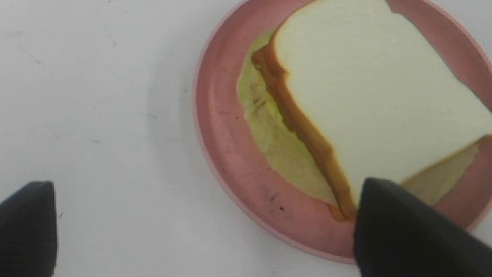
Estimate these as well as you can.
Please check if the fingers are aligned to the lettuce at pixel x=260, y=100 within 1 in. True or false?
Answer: false
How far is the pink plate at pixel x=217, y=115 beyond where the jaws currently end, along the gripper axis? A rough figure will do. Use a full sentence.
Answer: The gripper's remaining advance to be level with the pink plate at pixel x=217, y=115 is 22 cm.
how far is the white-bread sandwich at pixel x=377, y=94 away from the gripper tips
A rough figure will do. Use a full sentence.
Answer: Measured from the fingertips, the white-bread sandwich at pixel x=377, y=94 is 22 cm away.
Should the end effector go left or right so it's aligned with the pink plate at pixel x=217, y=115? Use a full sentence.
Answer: With respect to the fingers, the pink plate at pixel x=217, y=115 is located on the right.
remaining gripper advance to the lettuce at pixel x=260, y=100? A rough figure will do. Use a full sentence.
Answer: Counting only the direction the gripper points, the lettuce at pixel x=260, y=100 is ahead of the jaw tips by 21 cm.
